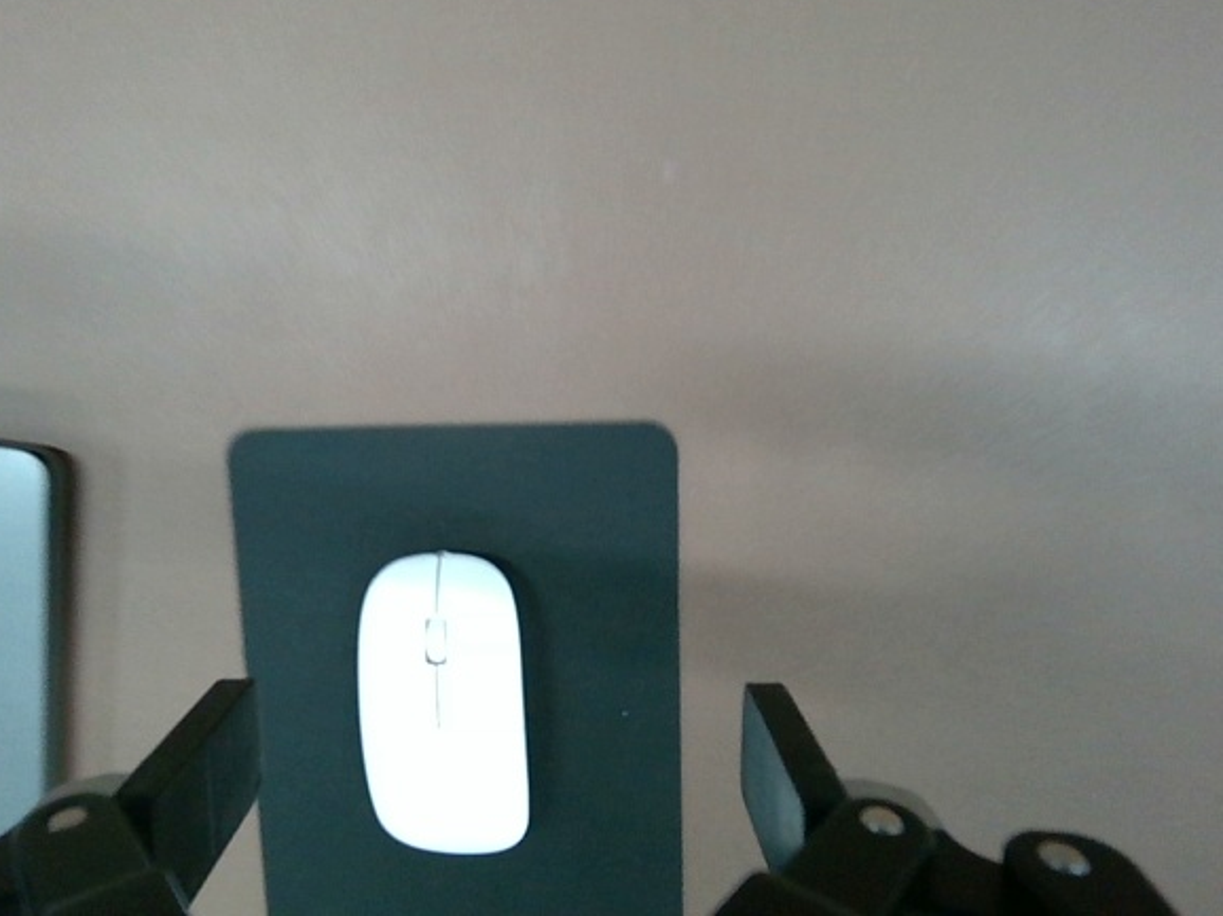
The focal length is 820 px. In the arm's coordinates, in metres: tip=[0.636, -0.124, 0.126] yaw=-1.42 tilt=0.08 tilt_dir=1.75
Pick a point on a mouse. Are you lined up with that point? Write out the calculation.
Mouse: at (441, 639)
Spot straight below the gripper: (555, 557)
Offset right in the image: about -0.037 m
Offset up in the image: about -0.023 m
Image right, in the arm's axes = (cos(yaw), sin(yaw)) = (cos(-1.42), sin(-1.42)) = (0.150, -0.989)
Image up, in the arm's axes = (-sin(yaw), cos(yaw)) = (0.989, 0.150)
Move = offset right * image right + offset up * image up = -0.037 * (0.150, -0.989) + (-0.023) * (0.989, 0.150) = (-0.028, 0.033) m
New position = tip + move = (0.636, -0.124) + (-0.028, 0.033) = (0.608, -0.091) m
Distance to move = sqrt((-0.028)^2 + 0.033^2) = 0.043 m
Lined up (within 0.02 m)? 0.043 >= 0.02, so no
